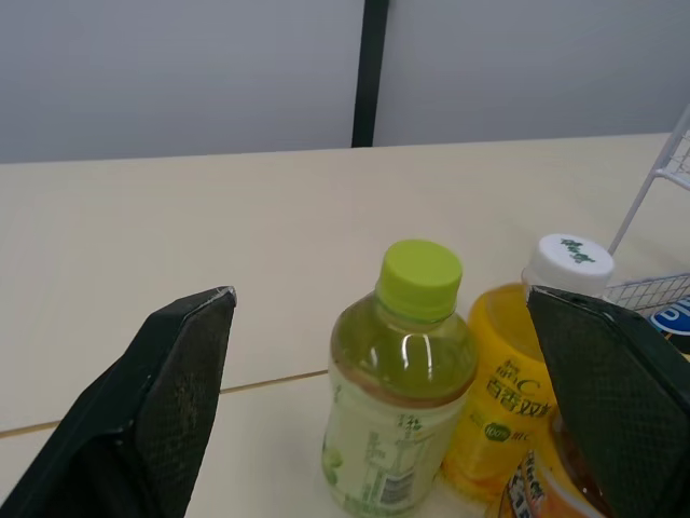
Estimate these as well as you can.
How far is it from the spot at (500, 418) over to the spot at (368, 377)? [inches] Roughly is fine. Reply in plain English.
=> About 3 inches, straight-line.
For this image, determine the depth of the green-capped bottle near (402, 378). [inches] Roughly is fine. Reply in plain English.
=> Maybe 6 inches.
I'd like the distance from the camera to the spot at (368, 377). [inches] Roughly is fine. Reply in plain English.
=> Around 6 inches.
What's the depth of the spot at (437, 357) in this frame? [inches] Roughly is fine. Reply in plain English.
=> The spot at (437, 357) sits about 6 inches away.
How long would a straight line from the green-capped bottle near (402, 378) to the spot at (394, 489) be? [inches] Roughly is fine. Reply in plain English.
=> Somewhere around 3 inches.
